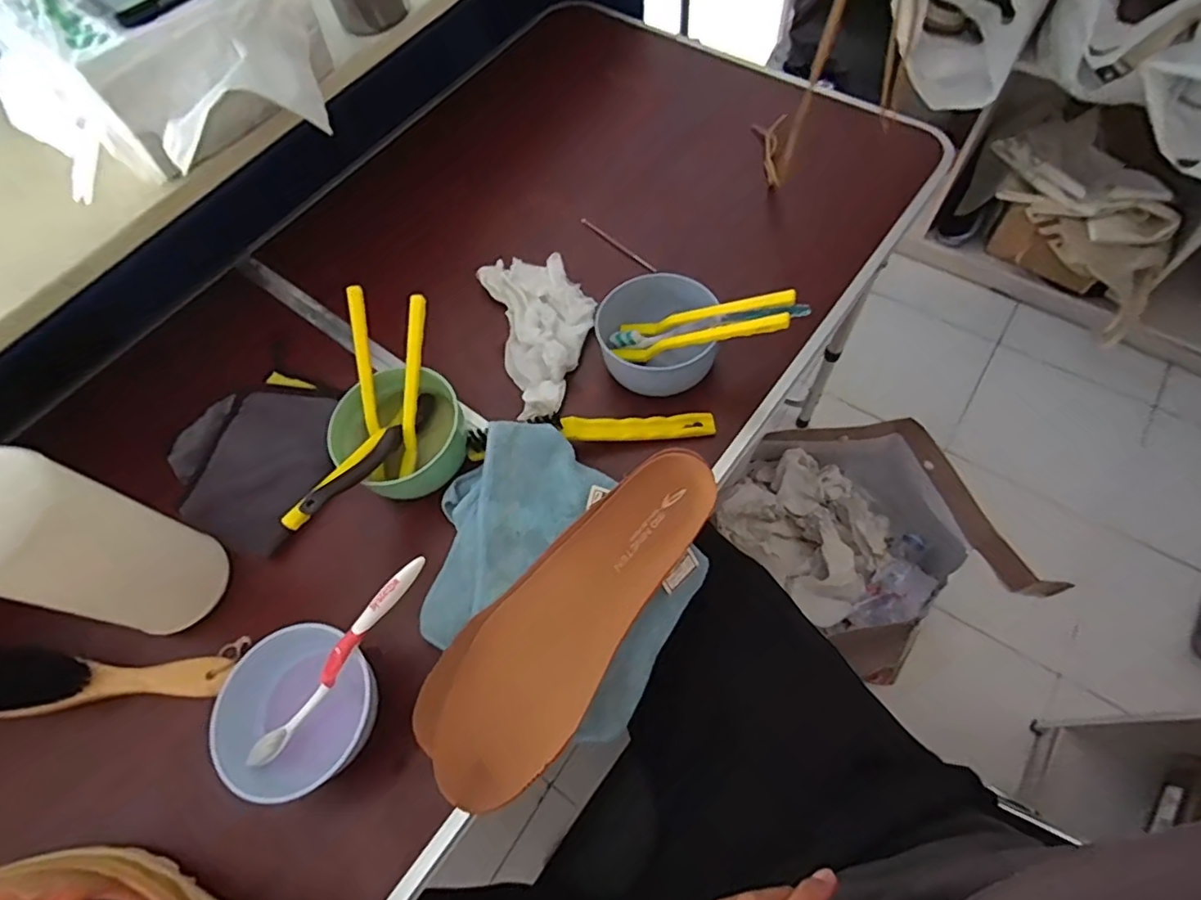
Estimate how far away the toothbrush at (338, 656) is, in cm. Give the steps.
Opposite edges: (424, 556), (252, 768)
Real size parallel to the image plane ≈ 19.4 cm
Apparent size = √((424 − 252)² + (768 − 556)²) = 273 px
Focal length ≈ 600 px
Distance = focal length × real size ÷ apparent size = 600 × 19.4 ÷ 273 = 42.6 cm
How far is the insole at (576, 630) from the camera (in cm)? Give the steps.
Opposite edges: (705, 463), (436, 786)
Real size parallel to the image plane ≈ 32.2 cm
Apparent size = √((705 − 436)² + (786 − 463)²) = 420 px
Distance = focal length × real size ÷ apparent size = 600 × 32.2 ÷ 420 = 46.0 cm
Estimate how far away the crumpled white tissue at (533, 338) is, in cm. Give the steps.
Opposite edges: (512, 258), (557, 412)
Real size parallel to the image plane ≈ 15.8 cm
Apparent size = √((557 − 512)² + (412 − 258)²) = 160 px
Distance = focal length × real size ÷ apparent size = 600 × 15.8 ÷ 160 = 59.2 cm
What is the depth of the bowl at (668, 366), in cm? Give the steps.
Opposite edges: (599, 344), (719, 344)
Real size parallel to the image plane ≈ 11.3 cm
Apparent size = 719 − 599 = 120 px
Distance = focal length × real size ÷ apparent size = 600 × 11.3 ÷ 120 = 56.5 cm
